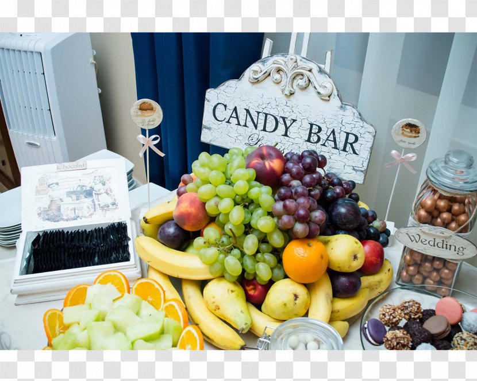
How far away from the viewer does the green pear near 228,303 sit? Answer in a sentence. I'd say 42.5 in.
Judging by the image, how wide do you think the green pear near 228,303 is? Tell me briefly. Close to 2.4 in.
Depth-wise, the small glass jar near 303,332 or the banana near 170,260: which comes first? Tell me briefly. Closer: the small glass jar
